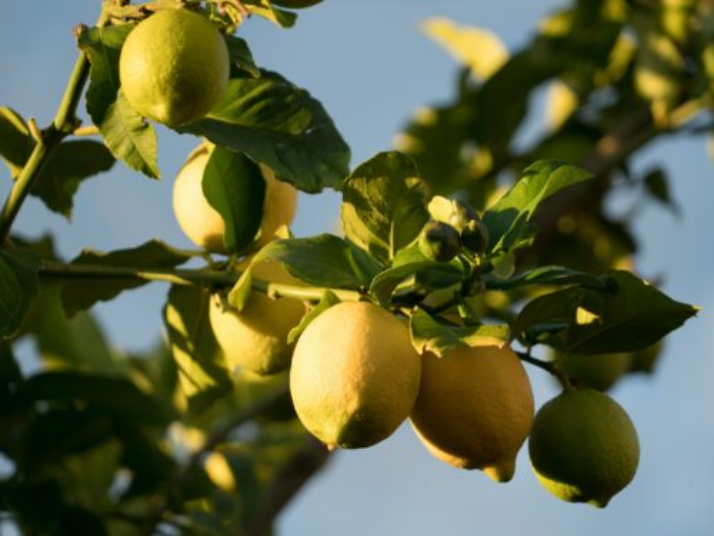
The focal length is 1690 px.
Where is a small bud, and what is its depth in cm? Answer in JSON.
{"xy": [439, 242], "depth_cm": 83.5}
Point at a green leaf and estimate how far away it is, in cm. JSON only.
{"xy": [601, 318], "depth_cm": 91.0}
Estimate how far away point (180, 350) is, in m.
1.07
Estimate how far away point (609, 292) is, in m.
0.90
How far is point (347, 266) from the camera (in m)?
0.91
